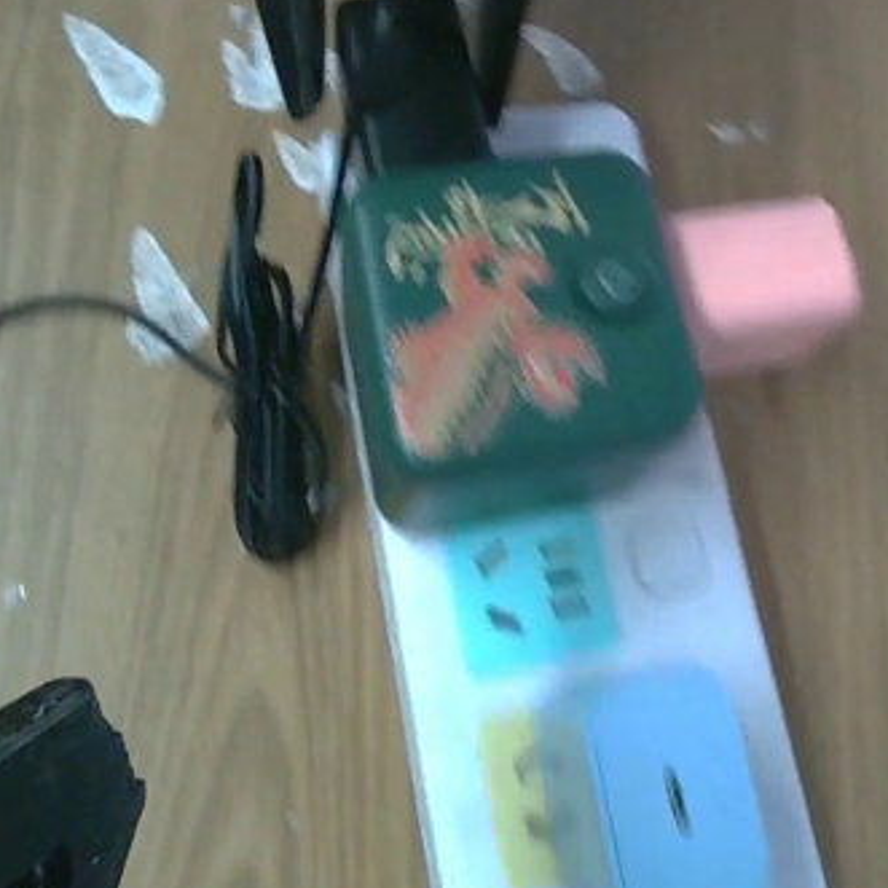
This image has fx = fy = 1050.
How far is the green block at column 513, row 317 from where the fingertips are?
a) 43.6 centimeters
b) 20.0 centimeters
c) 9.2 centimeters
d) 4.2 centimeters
c) 9.2 centimeters
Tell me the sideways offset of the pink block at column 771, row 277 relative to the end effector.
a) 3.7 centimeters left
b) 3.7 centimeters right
b) 3.7 centimeters right
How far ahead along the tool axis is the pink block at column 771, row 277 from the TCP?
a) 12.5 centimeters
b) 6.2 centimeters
a) 12.5 centimeters
